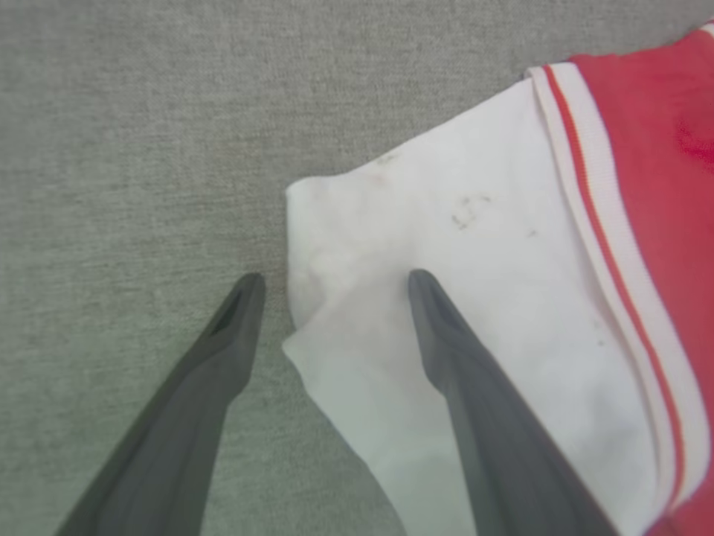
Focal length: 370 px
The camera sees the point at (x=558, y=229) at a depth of 12.3 cm.
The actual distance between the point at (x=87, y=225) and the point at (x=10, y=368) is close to 4.6 cm.
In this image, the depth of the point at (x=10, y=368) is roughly 9.8 cm.
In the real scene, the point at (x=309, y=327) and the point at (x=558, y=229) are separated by 9.0 cm, point to point.
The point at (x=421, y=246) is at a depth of 11.5 cm.
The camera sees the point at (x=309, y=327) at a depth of 11.1 cm.
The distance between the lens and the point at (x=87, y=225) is 10.1 cm.
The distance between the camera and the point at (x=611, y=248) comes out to 12.4 cm.
